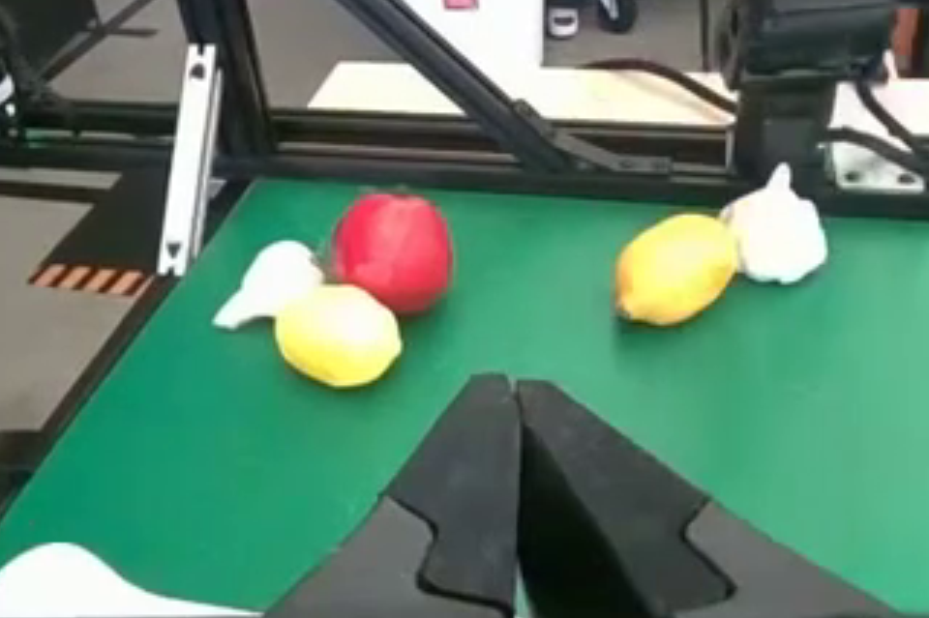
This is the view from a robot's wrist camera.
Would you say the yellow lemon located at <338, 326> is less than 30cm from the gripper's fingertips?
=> no
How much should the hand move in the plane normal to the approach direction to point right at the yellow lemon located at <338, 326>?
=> left by 5.7cm, down by 14.6cm
